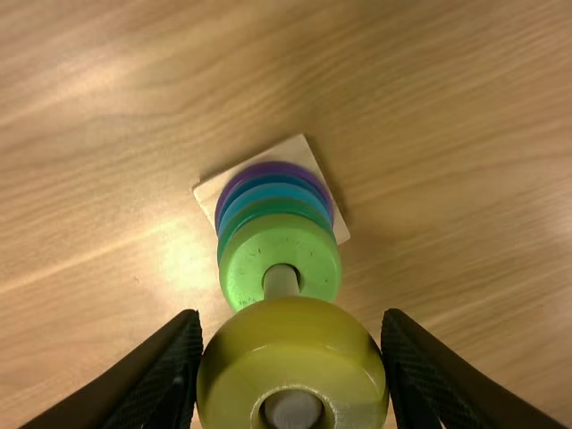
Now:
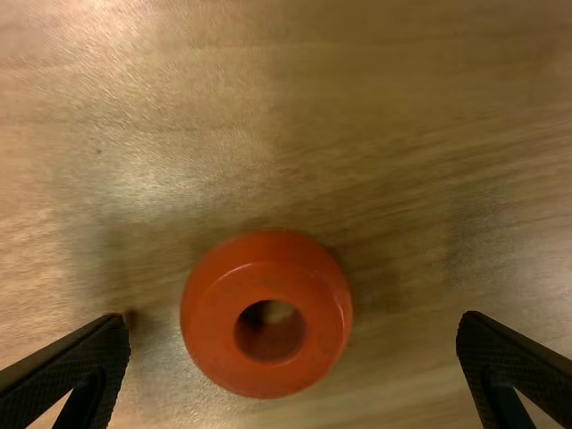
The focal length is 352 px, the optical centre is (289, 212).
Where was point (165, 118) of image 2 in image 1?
[98, 339]
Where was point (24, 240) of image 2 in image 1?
[62, 381]
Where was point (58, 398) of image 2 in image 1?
on the gripper
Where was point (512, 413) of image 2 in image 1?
on the gripper
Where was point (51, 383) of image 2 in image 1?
on the gripper
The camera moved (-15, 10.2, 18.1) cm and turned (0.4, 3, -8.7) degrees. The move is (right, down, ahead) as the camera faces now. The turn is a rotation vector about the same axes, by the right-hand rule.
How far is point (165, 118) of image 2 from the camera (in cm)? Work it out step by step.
Same point in image 1: (98, 339)
Lens distortion: small
With the camera's turn undone = (98, 339) rotated by (-0.4, -3, 8.7) degrees = (55, 313)
Shift in y = 313 - 118 = 195 px
Pixels from centre = 313 - 212 = 101 px
Depth = (focal length · move down - pixels from centre · move ahead) / shift = (352 · 10.2 - 101 · 18.1) / 195 = (3590.4 - 1828.1) / 195 = 1762.3 / 195 = 9.0 cm
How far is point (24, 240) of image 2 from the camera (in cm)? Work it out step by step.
Same point in image 1: (62, 381)
Lens distortion: small
With the camera's turn undone = (62, 381) rotated by (-0.4, -3, 8.7) degrees = (10, 351)
Shift in y = 351 - 240 = 111 px
Pixels from centre = 351 - 212 = 139 px
Depth = (focal length · move down - pixels from centre · move ahead) / shift = (352 · 10.2 - 139 · 18.1) / 111 = (3590.4 - 2515.9) / 111 = 1074.5 / 111 = 9.7 cm
